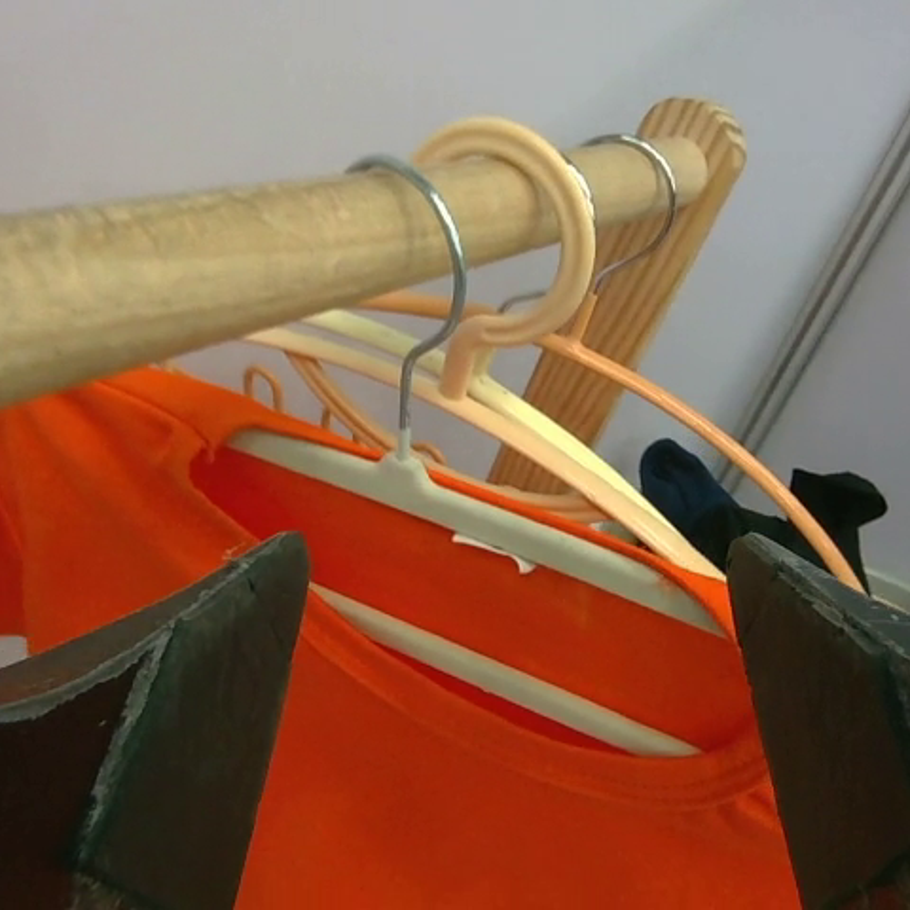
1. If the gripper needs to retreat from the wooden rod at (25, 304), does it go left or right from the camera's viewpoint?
Right
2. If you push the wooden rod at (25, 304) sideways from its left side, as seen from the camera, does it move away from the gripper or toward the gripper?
Toward the gripper
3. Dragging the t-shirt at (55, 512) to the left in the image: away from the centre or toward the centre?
Away from the centre
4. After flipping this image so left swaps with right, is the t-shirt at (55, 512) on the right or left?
Right
